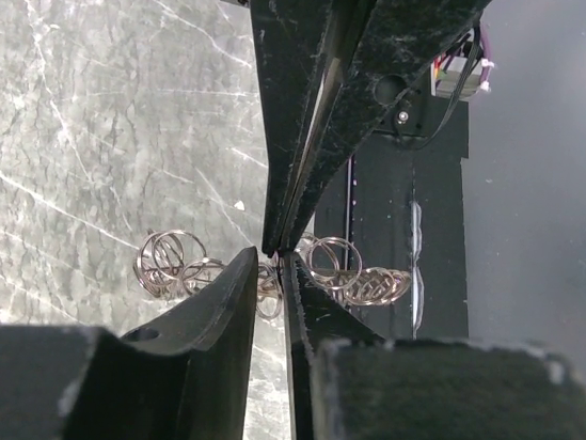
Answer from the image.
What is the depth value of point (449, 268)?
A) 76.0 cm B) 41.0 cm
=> B)
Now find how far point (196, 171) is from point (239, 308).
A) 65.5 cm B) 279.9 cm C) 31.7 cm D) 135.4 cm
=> C)
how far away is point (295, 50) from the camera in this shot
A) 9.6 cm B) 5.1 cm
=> A)
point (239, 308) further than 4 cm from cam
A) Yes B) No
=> A)
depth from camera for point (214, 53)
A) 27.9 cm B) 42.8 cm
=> B)
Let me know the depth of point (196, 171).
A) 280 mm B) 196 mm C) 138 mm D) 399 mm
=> D)
